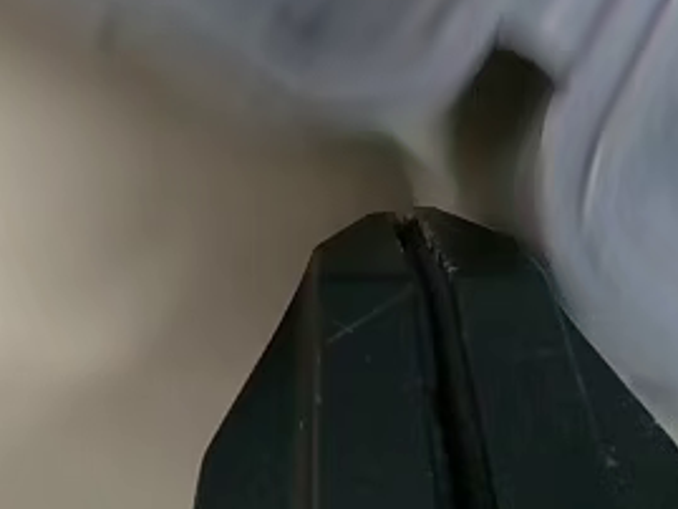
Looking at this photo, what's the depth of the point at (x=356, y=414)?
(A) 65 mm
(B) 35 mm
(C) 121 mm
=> A
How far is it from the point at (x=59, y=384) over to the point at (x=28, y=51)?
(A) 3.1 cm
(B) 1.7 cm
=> A
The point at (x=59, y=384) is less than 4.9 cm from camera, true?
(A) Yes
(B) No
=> B
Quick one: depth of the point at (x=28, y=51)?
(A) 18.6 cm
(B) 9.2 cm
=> B
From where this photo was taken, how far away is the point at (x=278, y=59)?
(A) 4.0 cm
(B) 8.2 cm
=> B
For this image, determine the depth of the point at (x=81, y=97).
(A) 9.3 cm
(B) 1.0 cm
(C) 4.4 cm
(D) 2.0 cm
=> A
